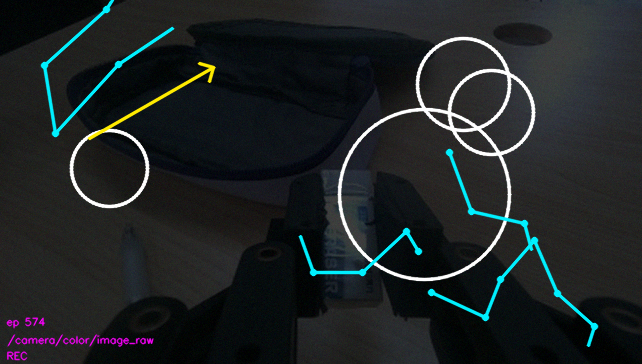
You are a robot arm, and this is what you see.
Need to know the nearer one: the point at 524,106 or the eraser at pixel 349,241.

eraser at pixel 349,241

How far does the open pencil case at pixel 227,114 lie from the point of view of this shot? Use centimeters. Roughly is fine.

26

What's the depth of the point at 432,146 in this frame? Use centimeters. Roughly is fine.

22

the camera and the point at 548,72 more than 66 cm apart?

no

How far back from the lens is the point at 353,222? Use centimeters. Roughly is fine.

10

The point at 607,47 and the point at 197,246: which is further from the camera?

point at 607,47

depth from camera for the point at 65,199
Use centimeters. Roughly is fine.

22

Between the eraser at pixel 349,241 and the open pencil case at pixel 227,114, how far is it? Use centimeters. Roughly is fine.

19

